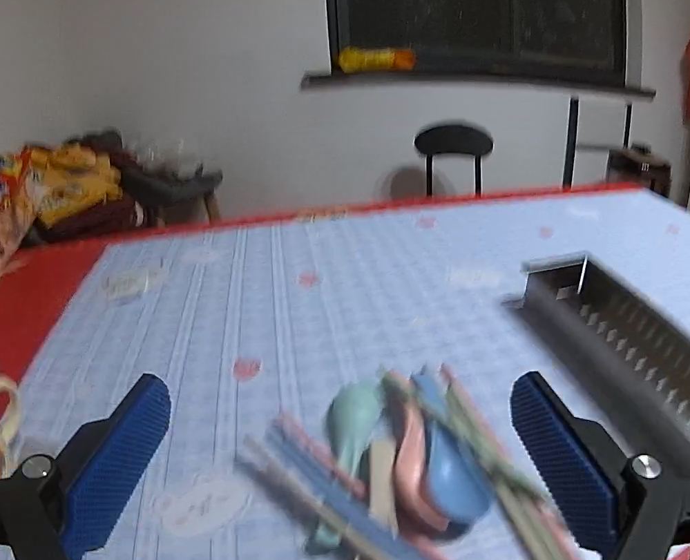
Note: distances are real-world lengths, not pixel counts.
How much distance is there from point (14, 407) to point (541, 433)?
354 millimetres

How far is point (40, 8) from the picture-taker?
780 millimetres

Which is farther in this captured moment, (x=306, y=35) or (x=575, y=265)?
(x=306, y=35)

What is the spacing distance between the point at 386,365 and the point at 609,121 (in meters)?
1.744

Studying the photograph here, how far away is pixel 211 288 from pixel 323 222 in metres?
0.225

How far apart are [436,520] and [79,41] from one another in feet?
4.945

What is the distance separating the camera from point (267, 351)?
38.2 centimetres

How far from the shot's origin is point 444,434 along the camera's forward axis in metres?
0.270

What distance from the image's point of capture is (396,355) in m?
0.370

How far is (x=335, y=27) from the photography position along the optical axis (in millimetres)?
1228

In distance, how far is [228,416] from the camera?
310 millimetres

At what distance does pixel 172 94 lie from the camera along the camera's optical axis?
117.1 centimetres

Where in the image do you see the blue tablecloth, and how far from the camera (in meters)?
(272,287), 0.481 meters

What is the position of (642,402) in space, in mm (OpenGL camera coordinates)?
(222, -94, -252)

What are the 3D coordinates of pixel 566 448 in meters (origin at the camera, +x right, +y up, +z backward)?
(0.047, -0.036, -0.077)

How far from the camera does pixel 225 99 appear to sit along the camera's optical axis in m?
1.215

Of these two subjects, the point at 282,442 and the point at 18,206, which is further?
the point at 18,206

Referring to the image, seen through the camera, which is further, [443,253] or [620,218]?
[620,218]
